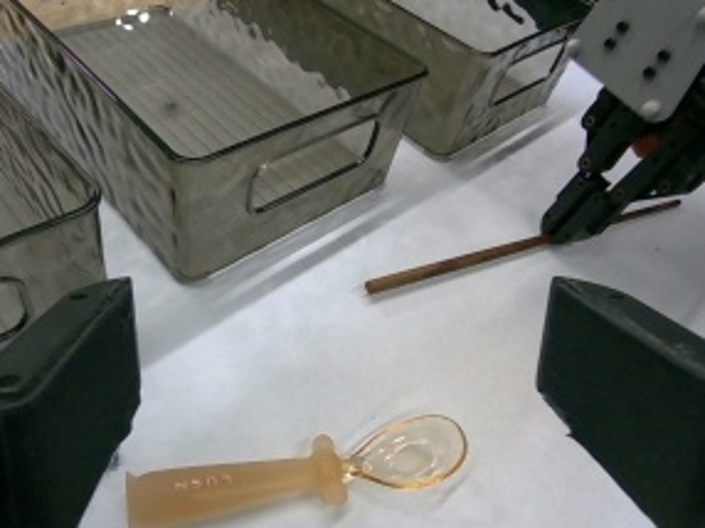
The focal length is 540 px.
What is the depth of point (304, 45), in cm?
33.4
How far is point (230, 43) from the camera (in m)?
0.391
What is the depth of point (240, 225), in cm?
24.9
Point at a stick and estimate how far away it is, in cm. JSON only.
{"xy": [435, 270], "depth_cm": 28.2}
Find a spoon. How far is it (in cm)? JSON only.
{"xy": [412, 452], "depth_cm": 21.9}
